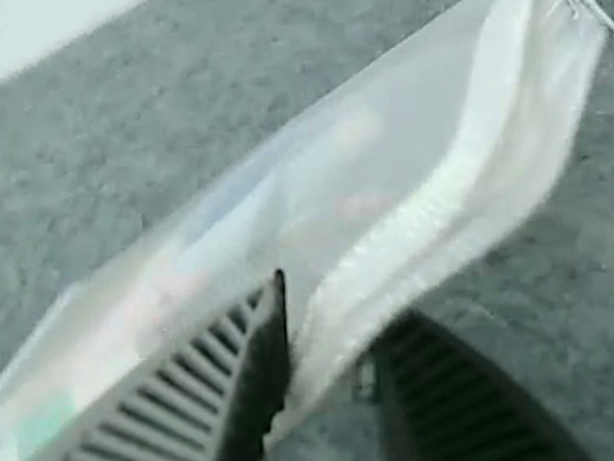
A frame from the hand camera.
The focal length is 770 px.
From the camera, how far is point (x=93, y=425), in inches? 3.8 in.
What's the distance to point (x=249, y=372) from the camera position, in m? 0.106 m.
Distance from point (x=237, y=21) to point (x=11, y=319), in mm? 205 mm.
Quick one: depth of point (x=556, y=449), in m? 0.088 m.
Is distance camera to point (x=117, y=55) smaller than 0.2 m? No.
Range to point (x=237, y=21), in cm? 44.7 cm.
